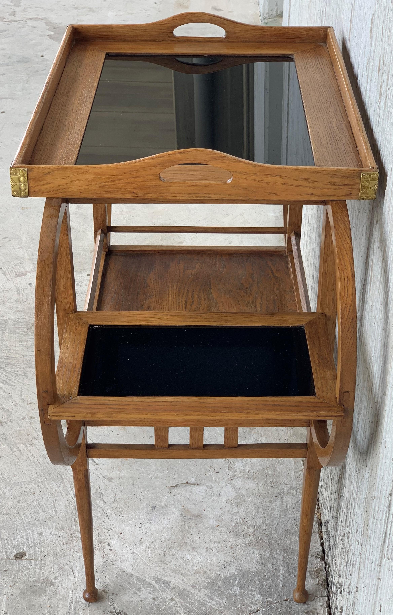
> does the camera sit more than 3 metres from the curved wooden hoop at column 346, row 322
Answer yes or no.
No.
> does the camera sit more than 2.7 metres from the wooden foot at column 85, row 518
Answer yes or no.
No.
> does the camera sit more than 0.78 metres from the wooden slat at column 196, row 411
Answer yes or no.
Yes.
> does the camera sit more than 2 metres from the handle cutout at column 196, row 174
Answer yes or no.
No.
> does the camera sit more than 3 metres from the spot at pixel column 117, row 290
Answer yes or no.
No.
> does the camera sit more than 0.7 metres from the spot at pixel column 262, row 384
Answer yes or no.
Yes.
> Camera distance of the spot at pixel column 315, row 139? Use a full sentence.
The distance from the camera to the spot at pixel column 315, row 139 is 1.41 metres.
